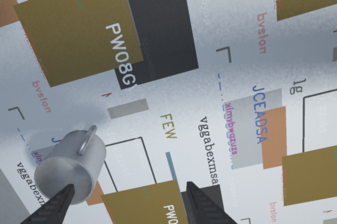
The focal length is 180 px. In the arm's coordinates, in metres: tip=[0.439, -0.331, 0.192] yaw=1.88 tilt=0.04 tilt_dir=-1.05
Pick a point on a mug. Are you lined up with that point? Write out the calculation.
Mug: at (70, 170)
Where the gripper would land: (139, 115)
Offset right in the picture ≈ -0.132 m
Offset up in the picture ≈ -0.104 m
Picture right, in the arm's axes = (cos(yaw), sin(yaw)) = (cos(1.88), sin(1.88)) = (-0.304, 0.953)
Picture up, in the arm's axes = (-sin(yaw), cos(yaw)) = (-0.953, -0.304)
Move = offset right × picture right + offset up × picture up = -0.132 × (-0.304, 0.953) + (-0.104) × (-0.953, -0.304) = (0.139, -0.094) m
Goal = tip + move = (0.439, -0.331) + (0.139, -0.094) = (0.578, -0.425) m
Distance to move = √(0.139² + (-0.094)²) = 0.168 m
Lined up (within 0.02 m)? 0.168 ≥ 0.02, so no
